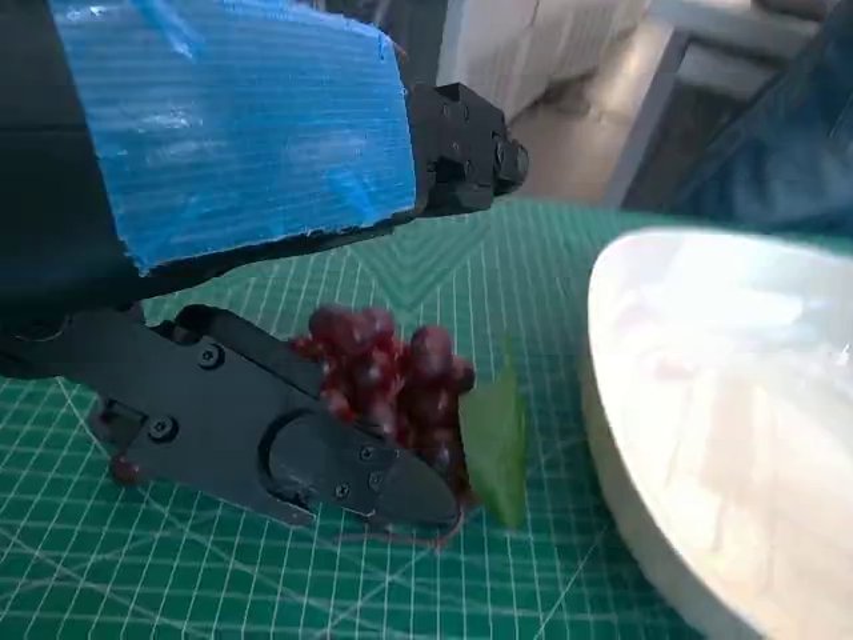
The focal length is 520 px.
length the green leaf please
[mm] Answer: That's around 51 millimetres.
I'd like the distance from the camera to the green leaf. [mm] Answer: 194 millimetres, roughly.
